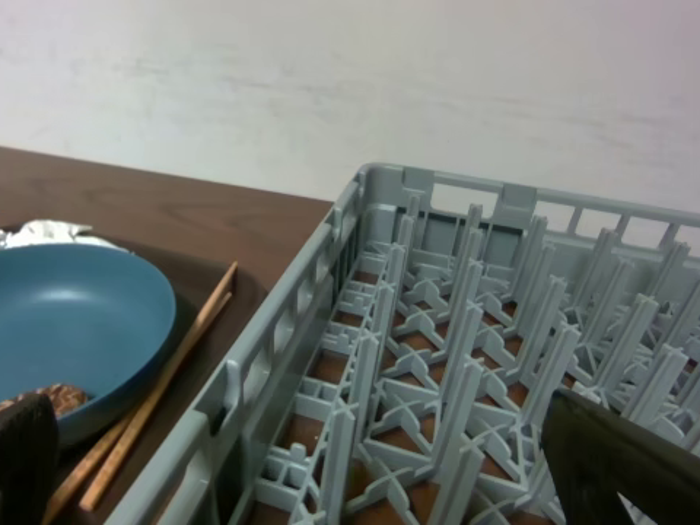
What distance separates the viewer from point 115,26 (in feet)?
1.892

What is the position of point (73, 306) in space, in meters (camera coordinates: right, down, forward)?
(-0.223, 0.036, 0.361)

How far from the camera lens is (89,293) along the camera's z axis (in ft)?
1.200

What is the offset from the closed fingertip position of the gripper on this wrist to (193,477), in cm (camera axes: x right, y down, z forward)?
(-5.3, 5.1, 8.8)

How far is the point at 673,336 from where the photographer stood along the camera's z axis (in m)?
0.386

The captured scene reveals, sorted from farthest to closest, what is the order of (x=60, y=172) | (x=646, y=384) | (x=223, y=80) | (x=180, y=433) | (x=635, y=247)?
(x=60, y=172), (x=223, y=80), (x=635, y=247), (x=646, y=384), (x=180, y=433)

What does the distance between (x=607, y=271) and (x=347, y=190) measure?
229 millimetres

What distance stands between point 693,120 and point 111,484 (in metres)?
0.620

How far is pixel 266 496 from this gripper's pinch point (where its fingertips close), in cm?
18.4

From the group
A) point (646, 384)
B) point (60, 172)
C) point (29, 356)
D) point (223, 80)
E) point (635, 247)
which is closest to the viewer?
point (646, 384)

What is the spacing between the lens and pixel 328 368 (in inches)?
13.72

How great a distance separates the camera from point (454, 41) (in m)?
0.524

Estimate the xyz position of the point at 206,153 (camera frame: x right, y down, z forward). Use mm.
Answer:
(-199, -150, 635)

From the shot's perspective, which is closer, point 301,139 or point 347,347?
point 347,347

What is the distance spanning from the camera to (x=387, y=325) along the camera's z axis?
0.993 feet

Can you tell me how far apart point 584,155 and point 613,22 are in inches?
5.25

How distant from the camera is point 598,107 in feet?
1.739

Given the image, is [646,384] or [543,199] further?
[543,199]

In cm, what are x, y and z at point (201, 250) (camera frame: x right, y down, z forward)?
(-15.7, -1.3, 48.8)

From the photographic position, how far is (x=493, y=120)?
0.554 metres

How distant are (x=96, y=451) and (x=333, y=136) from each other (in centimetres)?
44.6

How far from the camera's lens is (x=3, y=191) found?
1.814 ft

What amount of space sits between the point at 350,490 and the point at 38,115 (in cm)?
69.7

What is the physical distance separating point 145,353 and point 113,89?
457mm

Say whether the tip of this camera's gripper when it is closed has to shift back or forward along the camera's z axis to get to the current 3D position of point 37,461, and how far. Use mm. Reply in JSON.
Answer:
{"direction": "back", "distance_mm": 18}

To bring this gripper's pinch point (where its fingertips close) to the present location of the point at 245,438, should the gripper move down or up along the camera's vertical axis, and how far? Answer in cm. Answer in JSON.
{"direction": "down", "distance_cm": 5.3}

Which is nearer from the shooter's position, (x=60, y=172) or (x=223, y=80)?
(x=223, y=80)
